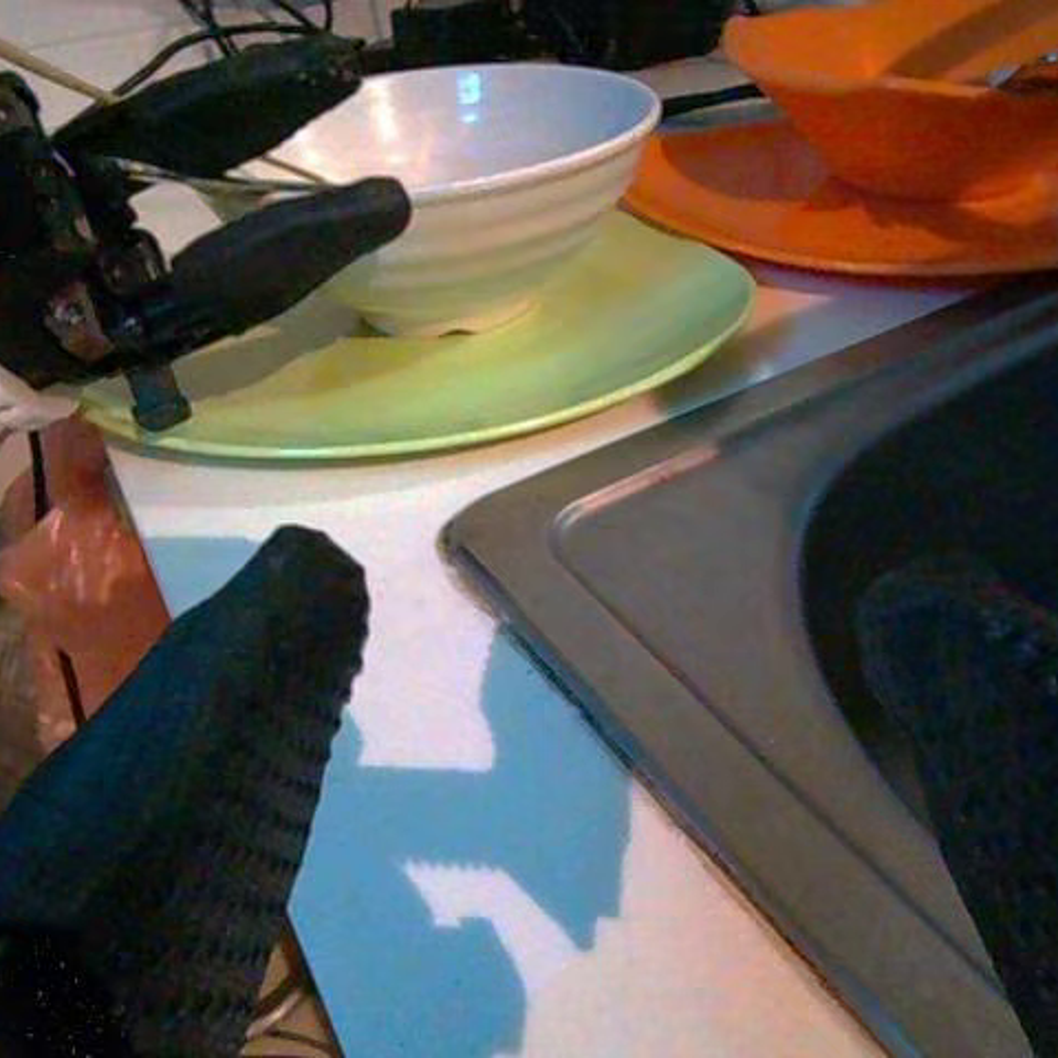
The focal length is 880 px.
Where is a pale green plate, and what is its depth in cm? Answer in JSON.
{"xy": [646, 303], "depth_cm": 30.5}
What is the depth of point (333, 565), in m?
0.09
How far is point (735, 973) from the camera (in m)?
0.13
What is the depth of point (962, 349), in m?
0.28
